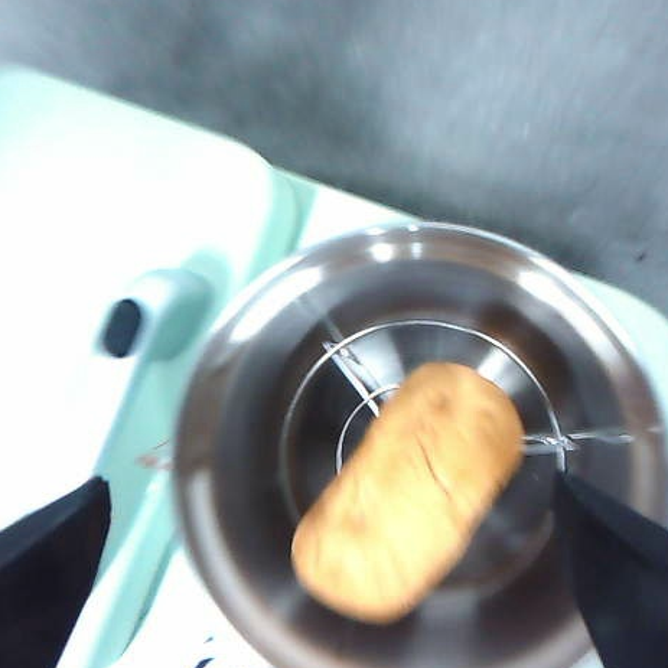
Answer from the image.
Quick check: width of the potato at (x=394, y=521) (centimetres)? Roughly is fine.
Just about 4 centimetres.

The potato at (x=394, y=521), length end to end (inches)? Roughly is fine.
Roughly 3 inches.

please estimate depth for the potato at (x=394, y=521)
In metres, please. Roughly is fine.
Its depth is about 0.20 metres.

